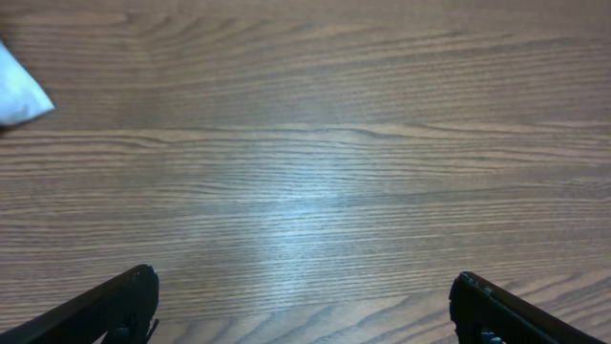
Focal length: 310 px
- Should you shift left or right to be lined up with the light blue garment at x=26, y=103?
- Going by the photo, left.
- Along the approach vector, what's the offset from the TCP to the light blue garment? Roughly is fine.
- I'd say 0.17 meters.
